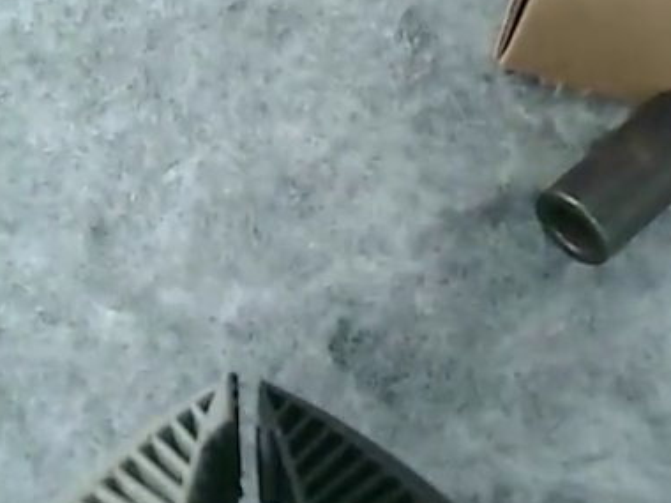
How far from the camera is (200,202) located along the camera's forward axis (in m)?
0.153

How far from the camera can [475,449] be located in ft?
0.457

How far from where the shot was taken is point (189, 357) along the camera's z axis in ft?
0.476

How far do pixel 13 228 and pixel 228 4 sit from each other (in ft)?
0.202

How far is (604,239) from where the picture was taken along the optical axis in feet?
0.453

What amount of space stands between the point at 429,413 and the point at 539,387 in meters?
0.020

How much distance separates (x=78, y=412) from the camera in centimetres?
14.3

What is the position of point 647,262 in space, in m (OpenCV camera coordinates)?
(0.057, 0.002, 0.147)

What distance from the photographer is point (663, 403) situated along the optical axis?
0.460ft

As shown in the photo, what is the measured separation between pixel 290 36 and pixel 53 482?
0.315 feet

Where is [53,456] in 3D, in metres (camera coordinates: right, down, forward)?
(-0.051, 0.037, 0.141)

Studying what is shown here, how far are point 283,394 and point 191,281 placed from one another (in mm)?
37

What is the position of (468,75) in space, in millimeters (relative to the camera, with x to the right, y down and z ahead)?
(26, -34, 158)

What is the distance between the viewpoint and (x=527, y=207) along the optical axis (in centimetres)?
15.1

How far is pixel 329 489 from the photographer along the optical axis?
0.332 feet

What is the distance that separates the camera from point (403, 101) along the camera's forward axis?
0.157 meters

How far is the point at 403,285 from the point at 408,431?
0.088 ft
